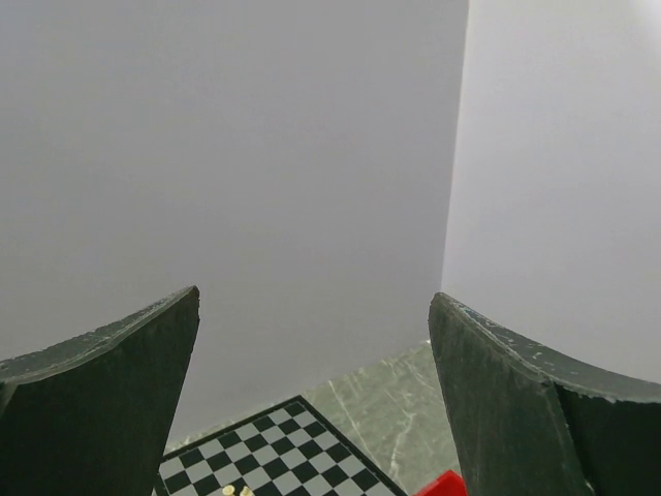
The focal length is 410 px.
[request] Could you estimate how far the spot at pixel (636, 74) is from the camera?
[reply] 26.3 inches
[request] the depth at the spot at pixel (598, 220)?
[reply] 29.4 inches
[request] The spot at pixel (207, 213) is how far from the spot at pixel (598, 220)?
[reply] 28.1 inches
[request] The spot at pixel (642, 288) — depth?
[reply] 27.8 inches
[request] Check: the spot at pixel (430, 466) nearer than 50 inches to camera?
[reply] yes
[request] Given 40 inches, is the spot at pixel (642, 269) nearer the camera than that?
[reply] yes
